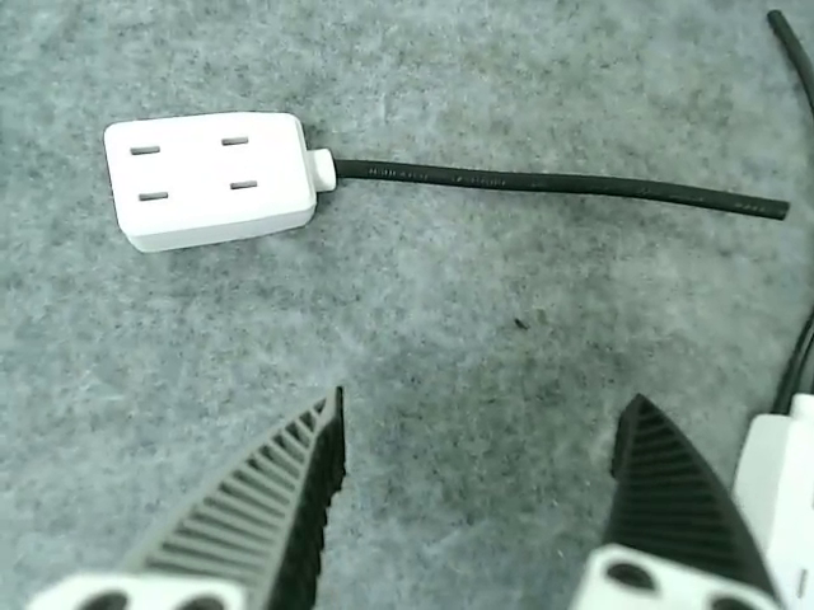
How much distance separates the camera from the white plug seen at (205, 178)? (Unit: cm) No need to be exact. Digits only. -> 14
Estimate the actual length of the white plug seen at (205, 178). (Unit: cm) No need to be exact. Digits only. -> 6
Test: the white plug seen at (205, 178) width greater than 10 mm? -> Yep.
